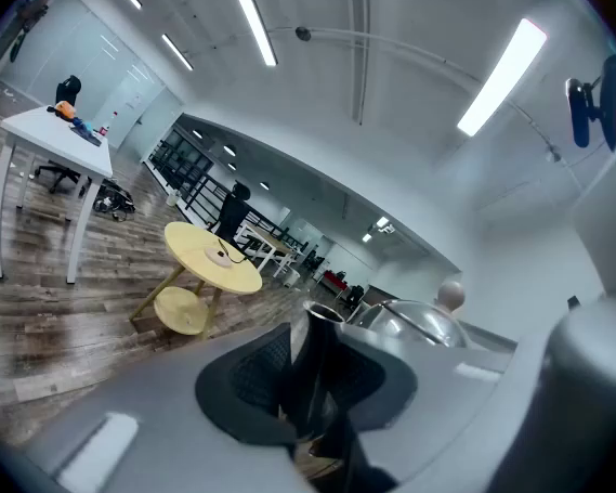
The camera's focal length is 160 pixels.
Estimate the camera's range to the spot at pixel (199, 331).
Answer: 0.84 m
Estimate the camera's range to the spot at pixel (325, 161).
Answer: 2.58 m
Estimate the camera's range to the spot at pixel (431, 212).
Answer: 2.19 m
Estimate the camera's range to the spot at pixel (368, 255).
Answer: 5.64 m
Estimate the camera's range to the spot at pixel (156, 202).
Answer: 2.45 m
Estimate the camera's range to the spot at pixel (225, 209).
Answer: 1.89 m
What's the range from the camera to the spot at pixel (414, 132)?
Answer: 2.17 m
